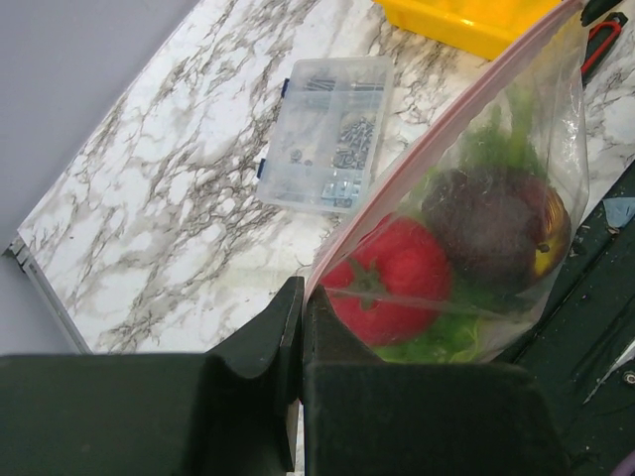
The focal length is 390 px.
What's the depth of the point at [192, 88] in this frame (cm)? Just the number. 63.7
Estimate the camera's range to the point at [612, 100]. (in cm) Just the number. 40.5
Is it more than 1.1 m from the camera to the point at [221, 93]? No.
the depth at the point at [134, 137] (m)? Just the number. 0.654
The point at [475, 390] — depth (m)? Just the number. 0.031
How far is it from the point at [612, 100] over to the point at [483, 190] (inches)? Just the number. 12.7
